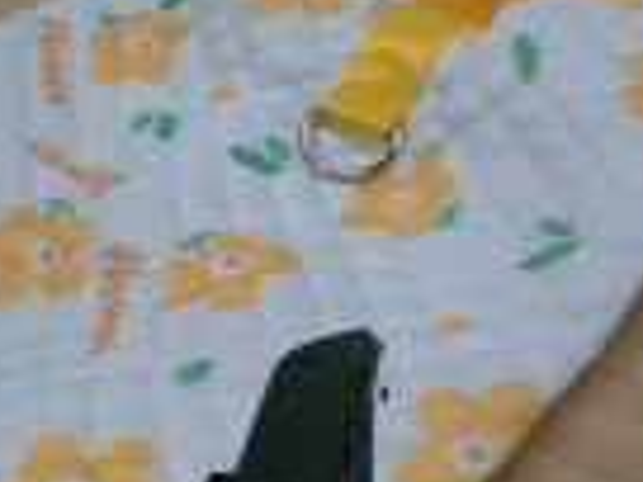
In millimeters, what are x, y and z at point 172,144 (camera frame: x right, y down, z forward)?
(-35, -23, 258)

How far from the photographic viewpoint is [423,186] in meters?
0.24

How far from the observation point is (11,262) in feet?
0.77

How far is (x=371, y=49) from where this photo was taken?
0.26 metres

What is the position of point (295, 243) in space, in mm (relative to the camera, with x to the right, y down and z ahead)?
(-5, 1, 229)

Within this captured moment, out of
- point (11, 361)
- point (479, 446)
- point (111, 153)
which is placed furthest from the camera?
point (111, 153)

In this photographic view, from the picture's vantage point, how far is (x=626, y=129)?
0.22 m

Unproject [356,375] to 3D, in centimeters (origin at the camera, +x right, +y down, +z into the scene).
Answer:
(0.3, 1.2, 9.4)

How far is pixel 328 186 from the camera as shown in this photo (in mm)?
247

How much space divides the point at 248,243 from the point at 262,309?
0.078 feet

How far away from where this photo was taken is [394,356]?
199 mm

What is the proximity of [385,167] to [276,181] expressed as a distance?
2.6 cm

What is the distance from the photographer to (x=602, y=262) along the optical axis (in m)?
0.20

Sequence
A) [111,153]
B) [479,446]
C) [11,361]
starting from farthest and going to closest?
[111,153] → [11,361] → [479,446]

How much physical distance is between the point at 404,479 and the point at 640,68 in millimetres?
114

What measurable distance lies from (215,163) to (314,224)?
0.03m

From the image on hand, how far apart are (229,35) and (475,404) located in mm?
132

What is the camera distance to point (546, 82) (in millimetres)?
236

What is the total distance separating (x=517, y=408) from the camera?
7.35 inches

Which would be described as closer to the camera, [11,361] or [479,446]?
[479,446]

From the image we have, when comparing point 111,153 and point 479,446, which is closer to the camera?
point 479,446

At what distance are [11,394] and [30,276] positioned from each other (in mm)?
35
